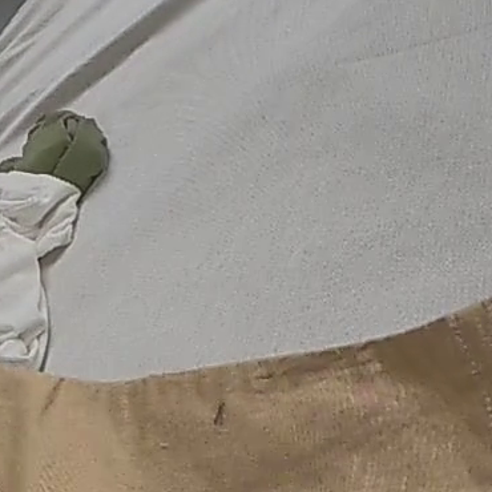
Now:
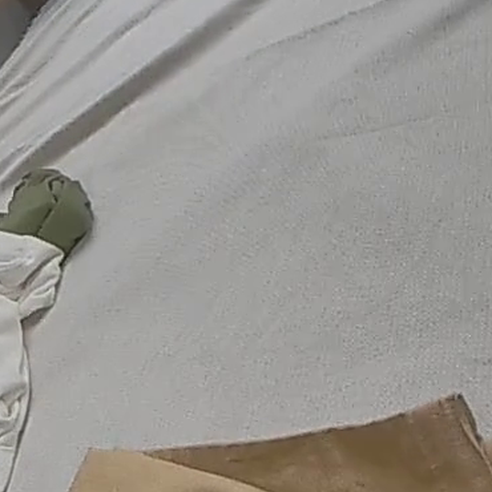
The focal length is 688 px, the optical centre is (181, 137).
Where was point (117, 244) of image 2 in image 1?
[135, 179]
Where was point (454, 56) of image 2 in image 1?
out of view
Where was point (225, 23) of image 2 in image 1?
out of view
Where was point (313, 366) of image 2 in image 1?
[341, 286]
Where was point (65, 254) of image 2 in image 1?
[82, 192]
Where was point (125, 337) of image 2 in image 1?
[145, 269]
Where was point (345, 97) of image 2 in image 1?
[365, 21]
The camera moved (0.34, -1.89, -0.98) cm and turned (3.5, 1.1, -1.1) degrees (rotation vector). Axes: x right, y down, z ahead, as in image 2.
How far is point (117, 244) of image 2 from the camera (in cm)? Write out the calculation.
Match in image 1: (135, 179)
Lens distortion: small
With the camera's turn undone = (135, 179) rotated by (-3.5, -1.1, 1.1) degrees = (120, 220)
Shift in y = 220 − 244 = -24 px
Pixels from centre = 220 − 137 = 83 px
Depth = (focal length × move down − pixels from centre × move ahead) / shift = (688 × (-1.89) − 83 × (-0.98)) / (-24) = (-1300.32 − (-81.34)) / (-24) = -1218.98 / (-24) = 50.8 cm
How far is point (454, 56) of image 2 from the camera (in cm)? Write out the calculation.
Match in image 1: out of view, so can't triangulate
Estimated depth ≈ 39.0 cm
